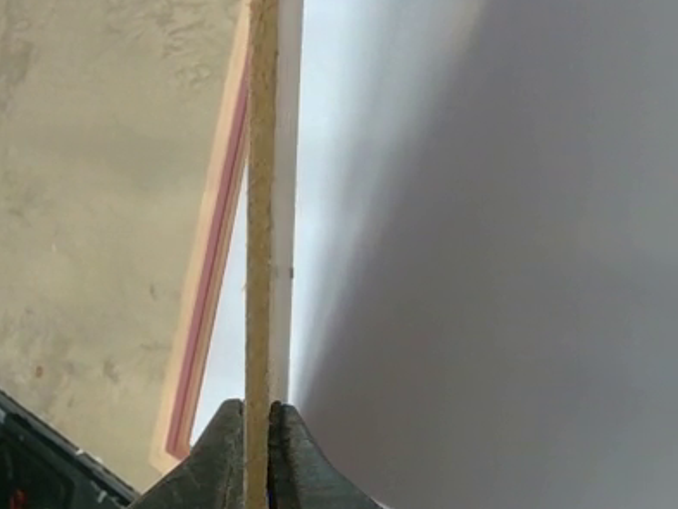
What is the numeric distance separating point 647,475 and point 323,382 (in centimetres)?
17.4

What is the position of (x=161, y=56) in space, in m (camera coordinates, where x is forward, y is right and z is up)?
(0.544, -0.131, 0.145)

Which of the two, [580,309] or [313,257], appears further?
[313,257]

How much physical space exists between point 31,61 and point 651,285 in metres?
0.574

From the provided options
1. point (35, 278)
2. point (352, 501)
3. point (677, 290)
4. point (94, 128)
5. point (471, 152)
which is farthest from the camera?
point (35, 278)

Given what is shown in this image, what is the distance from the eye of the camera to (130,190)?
0.553 meters

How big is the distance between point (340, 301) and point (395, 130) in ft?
0.317

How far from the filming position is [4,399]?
2.155 ft

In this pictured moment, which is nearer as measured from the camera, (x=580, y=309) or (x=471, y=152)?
(x=580, y=309)

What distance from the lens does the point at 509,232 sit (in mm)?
357

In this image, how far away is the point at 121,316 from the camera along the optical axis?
54.9 cm

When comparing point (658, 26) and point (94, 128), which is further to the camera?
point (94, 128)

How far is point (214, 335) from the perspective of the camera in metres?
0.480

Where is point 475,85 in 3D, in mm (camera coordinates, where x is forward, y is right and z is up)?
(377, 65, 82)

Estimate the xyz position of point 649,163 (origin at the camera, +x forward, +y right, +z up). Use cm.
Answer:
(32.2, 12.7, 3.7)

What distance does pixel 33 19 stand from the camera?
67.8 cm

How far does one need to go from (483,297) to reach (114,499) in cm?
33.0

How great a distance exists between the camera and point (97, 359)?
0.565 metres

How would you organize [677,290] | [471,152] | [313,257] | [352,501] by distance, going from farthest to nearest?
[313,257], [471,152], [677,290], [352,501]

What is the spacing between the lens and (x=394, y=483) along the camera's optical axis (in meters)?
0.383

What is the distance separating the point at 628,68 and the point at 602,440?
157mm

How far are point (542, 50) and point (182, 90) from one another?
0.868 ft

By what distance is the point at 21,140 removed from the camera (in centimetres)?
67.2
